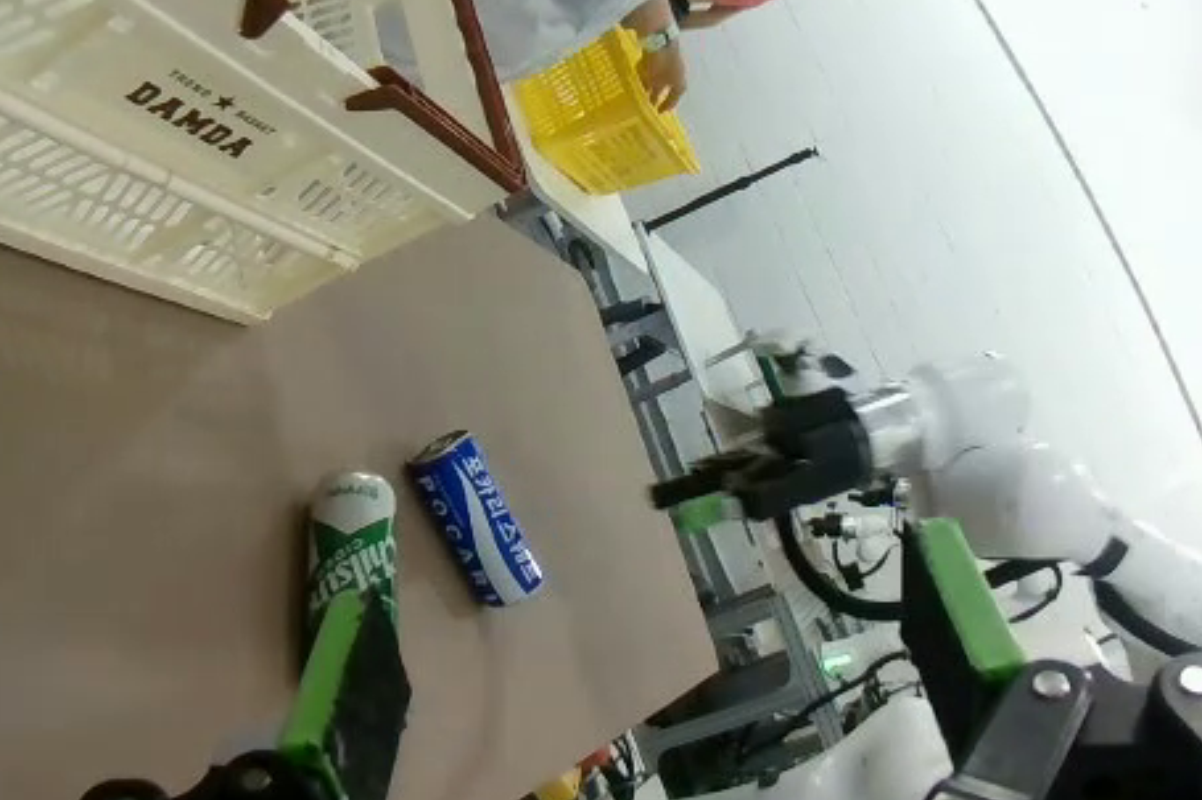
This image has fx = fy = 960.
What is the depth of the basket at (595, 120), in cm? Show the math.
Actual span: about 19.7 cm
Edge pixels: (546, 157), (649, 103)
Span in pixels = sqrt((649 - 546)^2 + (157 - 103)^2) = 116 px
Distance = focal length * actual span / span in pixels = 960 * 19.7 / 116 = 163.0 cm
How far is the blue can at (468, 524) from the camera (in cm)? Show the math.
Actual span: about 5.1 cm
Edge pixels: (444, 537), (505, 506)
Span in pixels = sqrt((505 - 444)^2 + (537 - 506)^2) = 68 px
Distance = focal length * actual span / span in pixels = 960 * 5.1 / 68 = 72.0 cm
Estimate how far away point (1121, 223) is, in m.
4.044
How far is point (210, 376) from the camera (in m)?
0.519
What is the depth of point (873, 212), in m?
4.568
